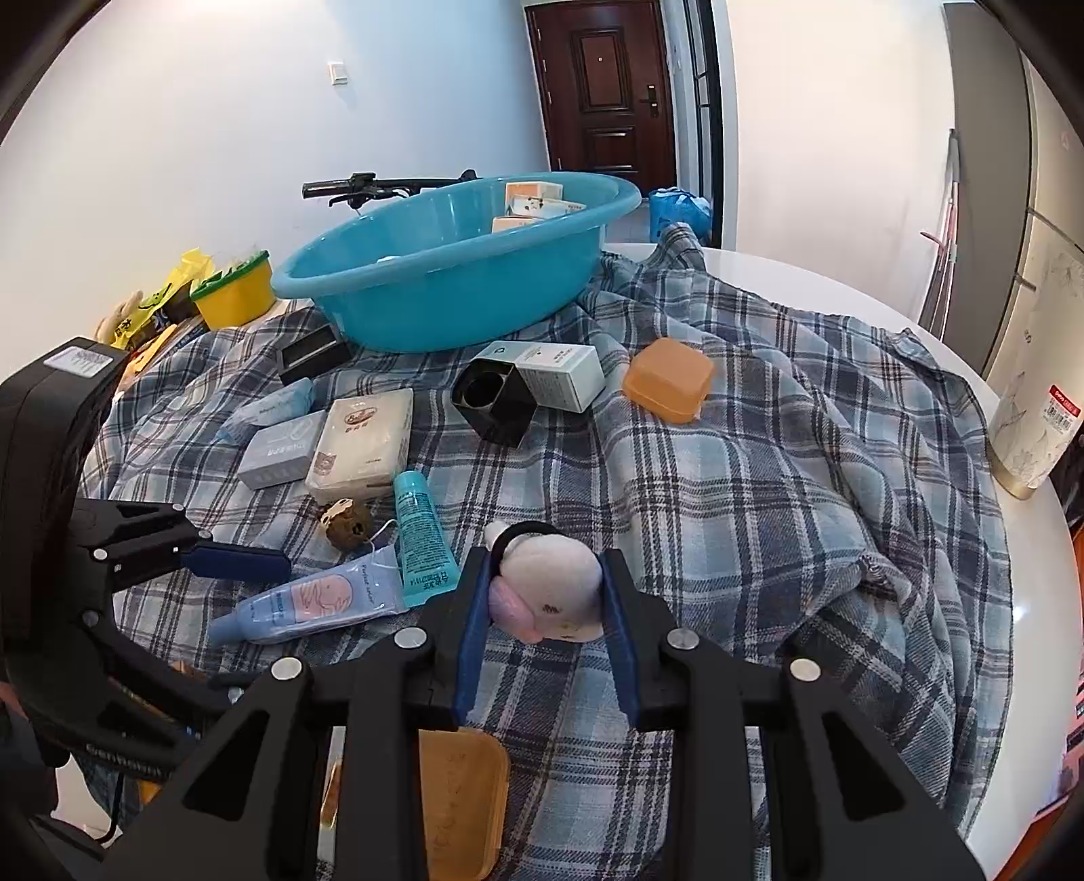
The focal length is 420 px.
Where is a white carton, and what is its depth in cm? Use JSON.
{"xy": [559, 373], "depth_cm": 20.9}
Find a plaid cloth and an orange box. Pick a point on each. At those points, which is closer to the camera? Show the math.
Plaid cloth: at (746, 488), depth ≈ 15.8 cm
Orange box: at (668, 380), depth ≈ 19.5 cm
Compare the depths: 15.8 < 19.5
Closer: plaid cloth
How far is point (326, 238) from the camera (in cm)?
37.4
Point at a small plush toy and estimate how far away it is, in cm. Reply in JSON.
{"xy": [553, 590], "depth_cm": 10.0}
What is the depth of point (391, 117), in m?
1.142
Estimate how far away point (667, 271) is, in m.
0.340
